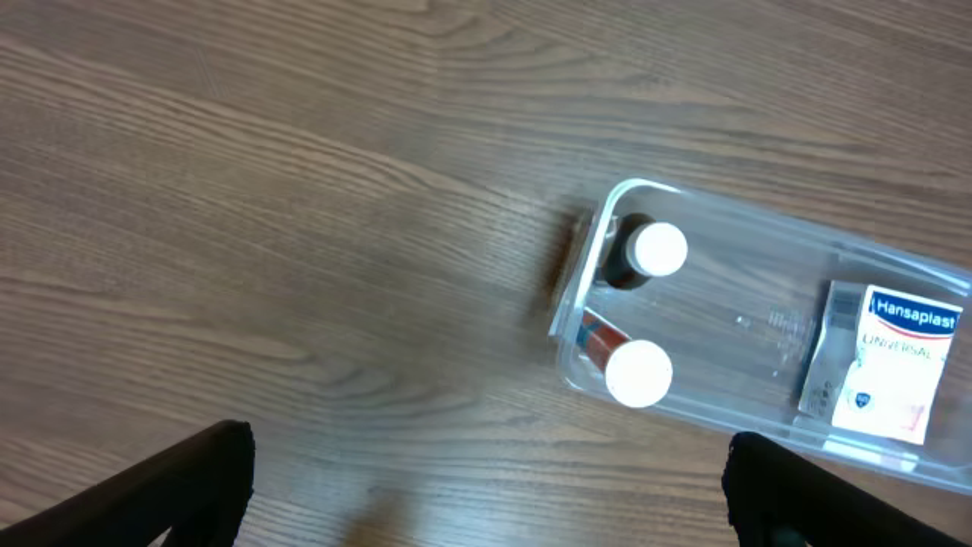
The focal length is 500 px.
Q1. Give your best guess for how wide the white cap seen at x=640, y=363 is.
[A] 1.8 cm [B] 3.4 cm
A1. [B]

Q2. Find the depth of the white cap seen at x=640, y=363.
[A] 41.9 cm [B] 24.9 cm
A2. [B]

